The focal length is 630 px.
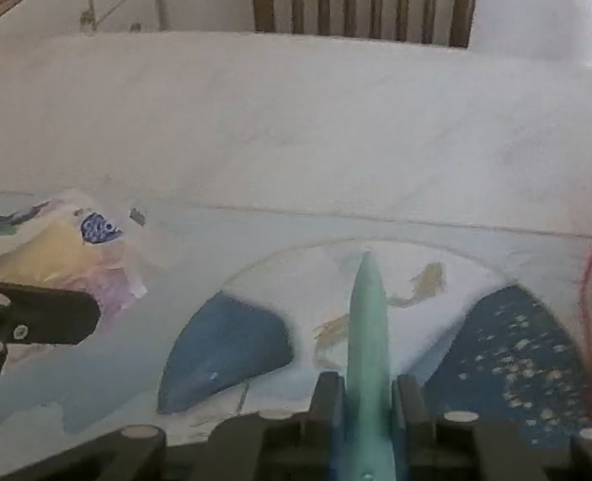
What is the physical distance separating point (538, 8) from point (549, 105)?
779 mm

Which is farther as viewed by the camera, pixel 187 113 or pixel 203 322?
pixel 187 113

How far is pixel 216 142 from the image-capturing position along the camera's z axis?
53.1cm

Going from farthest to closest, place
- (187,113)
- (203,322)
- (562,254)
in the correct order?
(187,113), (562,254), (203,322)

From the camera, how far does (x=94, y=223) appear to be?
197 millimetres

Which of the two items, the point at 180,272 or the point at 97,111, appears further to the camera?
the point at 97,111

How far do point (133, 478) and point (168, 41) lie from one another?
68.2 cm

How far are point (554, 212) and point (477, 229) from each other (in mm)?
68

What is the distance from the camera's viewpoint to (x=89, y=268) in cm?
19.2

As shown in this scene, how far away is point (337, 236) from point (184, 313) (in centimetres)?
12.0

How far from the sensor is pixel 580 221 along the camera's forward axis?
44.0 centimetres

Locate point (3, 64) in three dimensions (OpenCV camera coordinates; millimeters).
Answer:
(-362, -212, 689)

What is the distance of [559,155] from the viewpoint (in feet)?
1.650

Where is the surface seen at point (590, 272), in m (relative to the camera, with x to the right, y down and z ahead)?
(0.184, 0.020, 0.363)

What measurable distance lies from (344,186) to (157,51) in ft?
1.059

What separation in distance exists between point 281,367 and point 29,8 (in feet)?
2.501

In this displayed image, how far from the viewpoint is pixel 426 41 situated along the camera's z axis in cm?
124.1

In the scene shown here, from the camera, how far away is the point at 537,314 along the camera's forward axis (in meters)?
0.375

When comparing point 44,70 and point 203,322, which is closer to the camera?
point 203,322

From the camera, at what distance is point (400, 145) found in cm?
51.8

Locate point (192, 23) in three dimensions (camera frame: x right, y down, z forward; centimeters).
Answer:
(-24.7, -49.8, 137.7)

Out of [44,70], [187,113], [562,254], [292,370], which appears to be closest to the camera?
[292,370]

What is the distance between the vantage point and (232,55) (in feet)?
2.156
